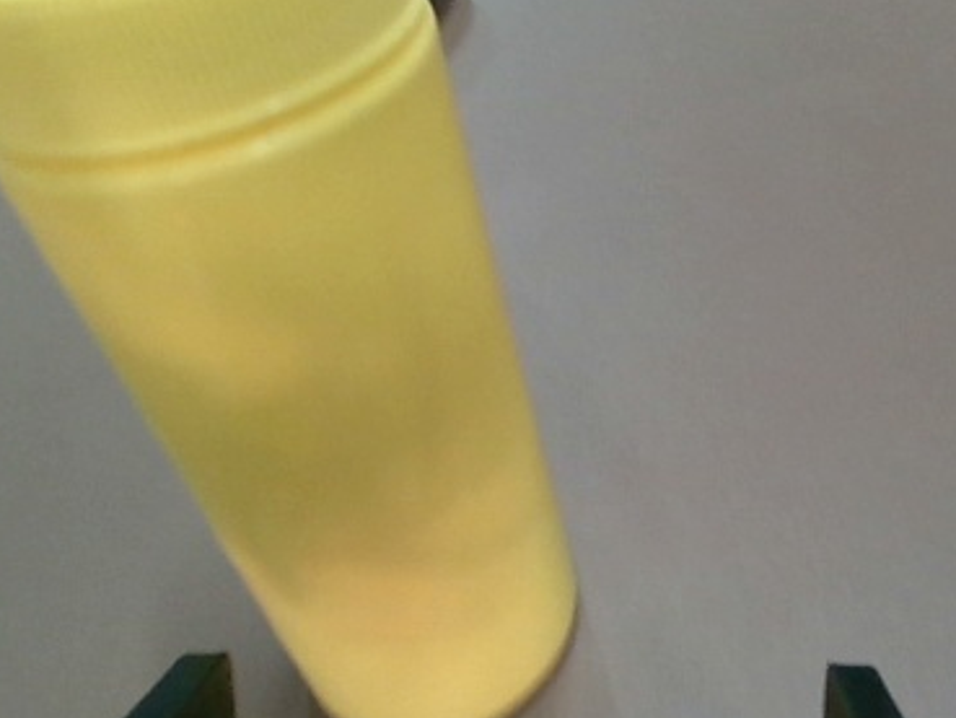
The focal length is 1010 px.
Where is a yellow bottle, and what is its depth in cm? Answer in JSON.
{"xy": [169, 11], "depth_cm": 10.6}
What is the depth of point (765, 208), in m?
0.333
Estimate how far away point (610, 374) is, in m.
0.284
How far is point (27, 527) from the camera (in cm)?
26.9
